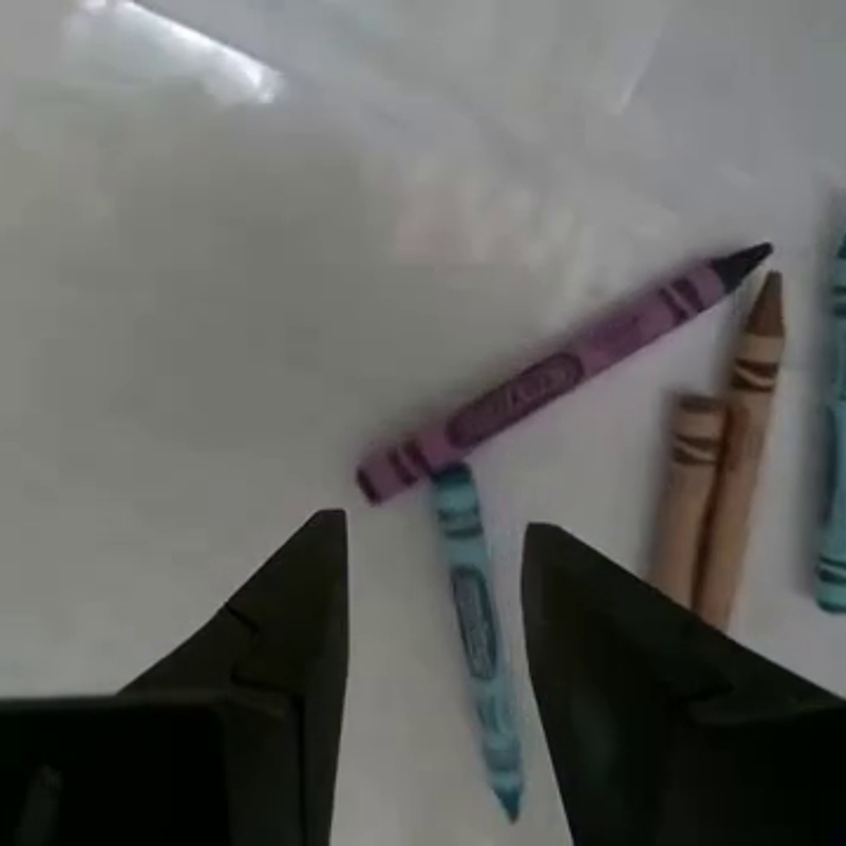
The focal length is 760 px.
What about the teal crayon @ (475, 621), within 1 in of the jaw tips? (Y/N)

N

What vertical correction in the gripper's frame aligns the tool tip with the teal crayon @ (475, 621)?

1.7 in down

